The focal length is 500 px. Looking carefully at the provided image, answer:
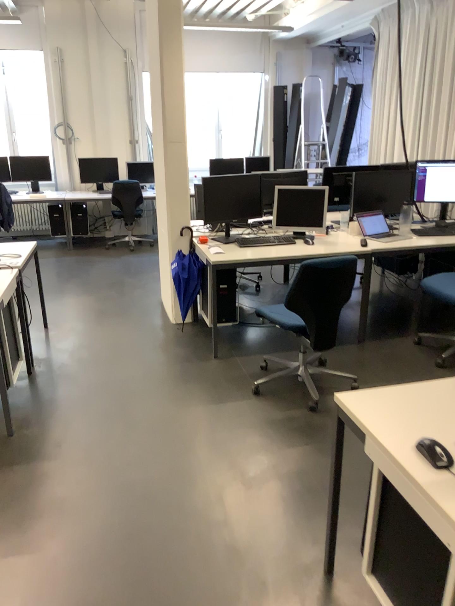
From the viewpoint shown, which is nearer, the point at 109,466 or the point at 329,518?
the point at 329,518

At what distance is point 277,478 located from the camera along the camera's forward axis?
7.72ft

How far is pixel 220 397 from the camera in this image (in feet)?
10.2

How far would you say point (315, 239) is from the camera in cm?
396

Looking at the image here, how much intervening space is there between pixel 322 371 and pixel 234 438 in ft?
3.19

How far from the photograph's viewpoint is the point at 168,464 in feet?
8.09

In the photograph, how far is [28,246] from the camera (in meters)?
3.80

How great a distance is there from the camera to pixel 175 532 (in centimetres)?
204

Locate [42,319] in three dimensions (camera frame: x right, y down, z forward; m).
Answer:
(-1.56, 0.20, 4.27)

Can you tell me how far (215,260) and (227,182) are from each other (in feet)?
2.54

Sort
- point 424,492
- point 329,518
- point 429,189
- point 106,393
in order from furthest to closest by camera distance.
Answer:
point 429,189, point 106,393, point 329,518, point 424,492

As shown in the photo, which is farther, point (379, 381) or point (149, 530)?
point (379, 381)

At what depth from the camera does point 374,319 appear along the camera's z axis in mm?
4270

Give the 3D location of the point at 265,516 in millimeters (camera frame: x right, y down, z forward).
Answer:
(164, 926, 2119)

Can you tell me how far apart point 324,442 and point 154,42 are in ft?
9.88

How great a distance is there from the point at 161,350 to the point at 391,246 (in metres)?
1.89

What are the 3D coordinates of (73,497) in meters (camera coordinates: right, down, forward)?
(-0.68, 0.89, 2.24)

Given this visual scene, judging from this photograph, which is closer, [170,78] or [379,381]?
[379,381]

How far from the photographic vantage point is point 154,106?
3797 mm

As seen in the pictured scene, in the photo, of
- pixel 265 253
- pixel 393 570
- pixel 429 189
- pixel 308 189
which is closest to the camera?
pixel 393 570

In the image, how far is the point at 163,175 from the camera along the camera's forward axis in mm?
3916

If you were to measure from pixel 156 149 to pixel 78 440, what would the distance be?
227cm

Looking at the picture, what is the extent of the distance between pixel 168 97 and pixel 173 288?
4.88 feet
